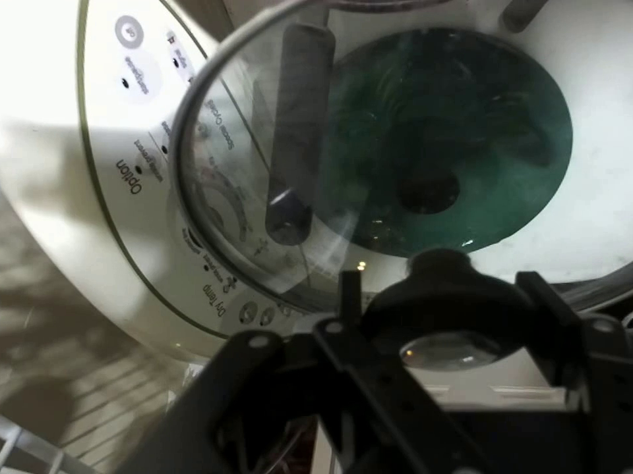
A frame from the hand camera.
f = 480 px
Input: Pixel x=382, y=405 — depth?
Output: 8.7cm
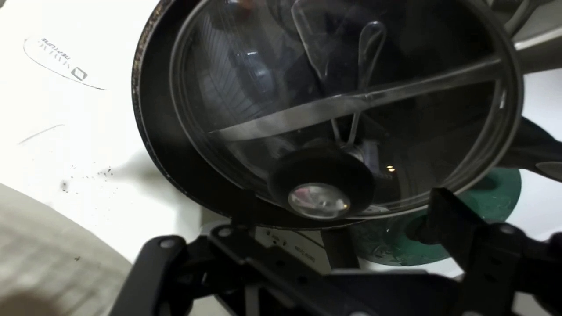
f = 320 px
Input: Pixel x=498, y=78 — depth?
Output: 14.8cm
